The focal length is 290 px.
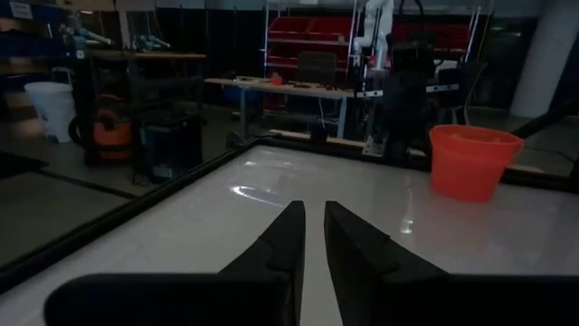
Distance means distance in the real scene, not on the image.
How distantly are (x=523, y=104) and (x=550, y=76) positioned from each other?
389 mm

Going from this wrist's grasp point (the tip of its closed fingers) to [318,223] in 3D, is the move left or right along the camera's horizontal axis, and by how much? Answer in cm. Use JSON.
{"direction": "right", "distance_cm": 3.3}

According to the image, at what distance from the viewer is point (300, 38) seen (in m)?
3.458

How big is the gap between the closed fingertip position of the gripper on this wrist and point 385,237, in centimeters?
3.6

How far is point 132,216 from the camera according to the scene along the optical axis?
44.5 centimetres

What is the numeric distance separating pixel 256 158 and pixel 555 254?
22.68 inches

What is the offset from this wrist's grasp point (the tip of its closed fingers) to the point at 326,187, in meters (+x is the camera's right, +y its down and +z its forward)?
(0.058, 0.026, 0.476)

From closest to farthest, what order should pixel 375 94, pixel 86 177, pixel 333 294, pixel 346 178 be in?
pixel 333 294 < pixel 375 94 < pixel 346 178 < pixel 86 177

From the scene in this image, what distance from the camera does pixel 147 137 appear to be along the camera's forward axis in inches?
91.15

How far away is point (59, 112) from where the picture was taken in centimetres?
287.8

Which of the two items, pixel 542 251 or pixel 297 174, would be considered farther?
pixel 297 174

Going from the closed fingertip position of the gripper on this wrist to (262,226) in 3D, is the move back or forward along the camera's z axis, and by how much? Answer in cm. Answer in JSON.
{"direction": "forward", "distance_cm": 33.6}

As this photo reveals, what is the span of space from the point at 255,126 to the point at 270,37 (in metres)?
1.121

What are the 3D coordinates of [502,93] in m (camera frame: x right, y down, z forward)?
(2.644, -0.899, 3.635)

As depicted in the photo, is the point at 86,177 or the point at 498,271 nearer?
the point at 498,271

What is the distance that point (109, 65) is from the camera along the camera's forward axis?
3.123 metres

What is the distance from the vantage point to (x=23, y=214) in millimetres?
1868

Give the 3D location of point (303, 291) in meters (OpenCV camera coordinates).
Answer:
(0.013, 0.142, 0.330)

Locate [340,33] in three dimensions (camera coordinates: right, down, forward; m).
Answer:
(0.556, -1.495, 3.321)

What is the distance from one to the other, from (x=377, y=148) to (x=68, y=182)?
8.311ft

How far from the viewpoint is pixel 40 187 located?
2199mm

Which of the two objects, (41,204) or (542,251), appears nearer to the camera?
(542,251)

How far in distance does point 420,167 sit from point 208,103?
381.0 centimetres

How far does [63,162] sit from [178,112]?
118.0 cm

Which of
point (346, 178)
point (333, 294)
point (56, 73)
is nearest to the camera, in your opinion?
point (333, 294)

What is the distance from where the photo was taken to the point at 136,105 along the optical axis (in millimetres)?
2759

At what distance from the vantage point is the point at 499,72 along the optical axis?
11.799 feet
